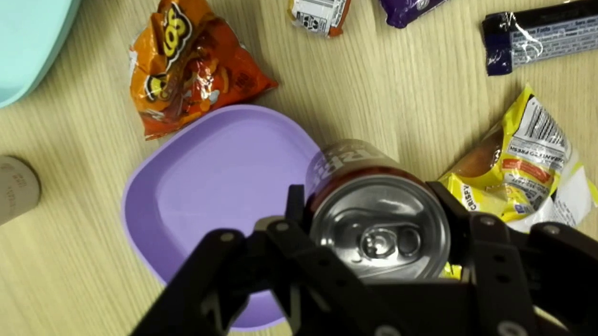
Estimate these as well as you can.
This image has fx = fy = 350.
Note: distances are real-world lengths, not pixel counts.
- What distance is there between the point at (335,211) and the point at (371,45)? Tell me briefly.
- My estimate is 0.182 metres.
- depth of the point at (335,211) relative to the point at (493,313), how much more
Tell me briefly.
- Close to 0.062 metres.
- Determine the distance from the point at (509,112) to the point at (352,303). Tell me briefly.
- Estimated: 0.257 metres.
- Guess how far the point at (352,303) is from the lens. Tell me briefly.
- Depth: 0.078 metres.
